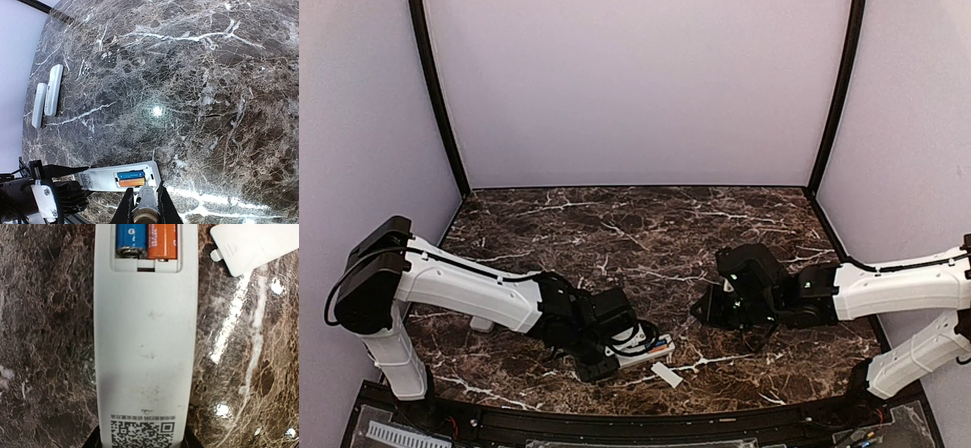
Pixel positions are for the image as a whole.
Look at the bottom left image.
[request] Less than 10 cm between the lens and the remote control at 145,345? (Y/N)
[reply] Y
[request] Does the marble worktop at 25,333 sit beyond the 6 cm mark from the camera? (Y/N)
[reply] Y
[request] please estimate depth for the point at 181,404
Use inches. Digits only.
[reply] 2.8
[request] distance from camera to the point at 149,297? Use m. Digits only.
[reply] 0.064
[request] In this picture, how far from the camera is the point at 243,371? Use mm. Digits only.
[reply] 89
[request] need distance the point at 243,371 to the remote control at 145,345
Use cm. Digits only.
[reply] 5.4
